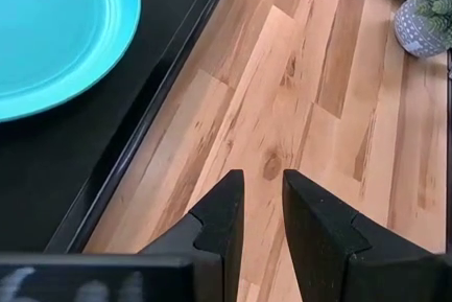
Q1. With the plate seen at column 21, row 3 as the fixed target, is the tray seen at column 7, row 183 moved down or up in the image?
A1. up

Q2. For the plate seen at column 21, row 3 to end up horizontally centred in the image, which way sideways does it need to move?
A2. right

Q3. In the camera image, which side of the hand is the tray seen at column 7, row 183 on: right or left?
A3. left

